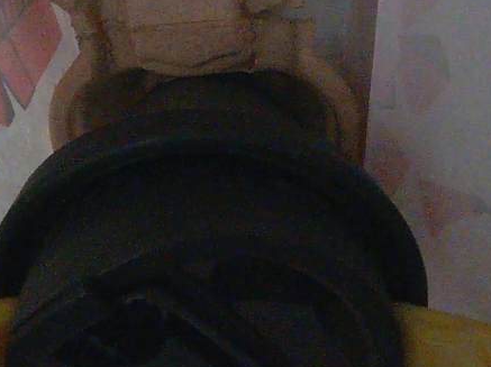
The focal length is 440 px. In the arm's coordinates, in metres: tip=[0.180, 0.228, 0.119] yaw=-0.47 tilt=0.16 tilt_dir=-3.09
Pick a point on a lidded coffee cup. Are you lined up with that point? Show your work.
Lidded coffee cup: at (206, 227)
Where the gripper would land: (204, 316)
Error right in the picture ≈ 0.002 m
Error up in the picture ≈ 0.036 m
Picture right, in the arm's axes = (cos(yaw), sin(yaw)) = (cos(-0.47), sin(-0.47)) = (0.892, -0.453)
Picture up, in the arm's axes = (-sin(yaw), cos(yaw)) = (0.453, 0.892)
Move = error right × picture right + error up × picture up = 0.002 × (0.892, -0.453) + 0.036 × (0.453, 0.892) = (0.018, 0.031) m
New position = tip + move = (0.180, 0.228) + (0.018, 0.031) = (0.198, 0.259) m
Distance to move = √(0.018² + 0.031²) = 0.036 m
Lined up (within 0.02 m)? 0.036 ≥ 0.02, so no
